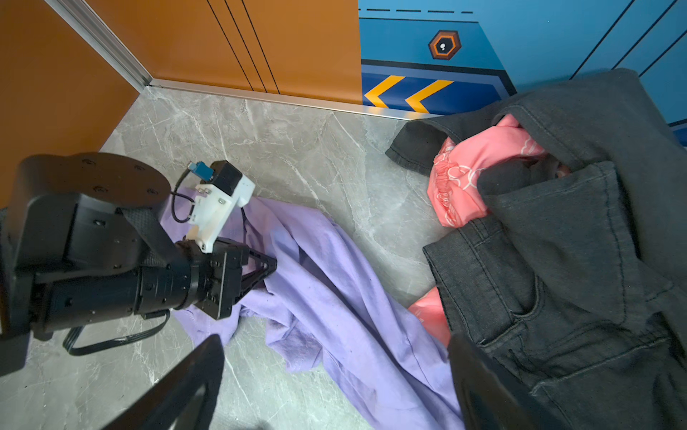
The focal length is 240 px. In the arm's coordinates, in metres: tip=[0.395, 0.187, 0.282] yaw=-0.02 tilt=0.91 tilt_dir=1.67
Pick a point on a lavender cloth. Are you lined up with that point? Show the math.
Lavender cloth: pixel (337, 323)
Going straight down, the gripper lands at: (362, 333)
Offset right in the image ≈ -0.031 m
Offset up in the image ≈ 0.011 m
Image right, in the arm's axes = (cos(yaw), sin(yaw)) = (cos(-0.02), sin(-0.02)) = (1.000, -0.020)
Image up, in the arm's axes = (-sin(yaw), cos(yaw)) = (0.020, 1.000)
Move = offset right × image right + offset up × image up = -0.031 × (1.000, -0.020) + 0.011 × (0.020, 1.000) = (-0.031, 0.012) m
New position = tip + move = (0.395, 0.187) + (-0.031, 0.012) = (0.364, 0.199) m
Distance to move = √((-0.031)² + 0.012²) = 0.033 m
Lined up (within 0.02 m)? 0.033 ≥ 0.02, so no
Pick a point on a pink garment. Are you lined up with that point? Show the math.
Pink garment: pixel (504, 142)
Going straight down, the gripper lands at: (362, 333)
Offset right in the image ≈ 0.193 m
Offset up in the image ≈ 0.201 m
Image right, in the arm's axes = (cos(yaw), sin(yaw)) = (cos(-0.02), sin(-0.02)) = (1.000, -0.020)
Image up, in the arm's axes = (-sin(yaw), cos(yaw)) = (0.020, 1.000)
Move = offset right × image right + offset up × image up = 0.193 × (1.000, -0.020) + 0.201 × (0.020, 1.000) = (0.197, 0.197) m
New position = tip + move = (0.395, 0.187) + (0.197, 0.197) = (0.592, 0.384) m
Distance to move = √(0.197² + 0.197²) = 0.279 m
Lined up (within 0.02 m)? 0.279 ≥ 0.02, so no
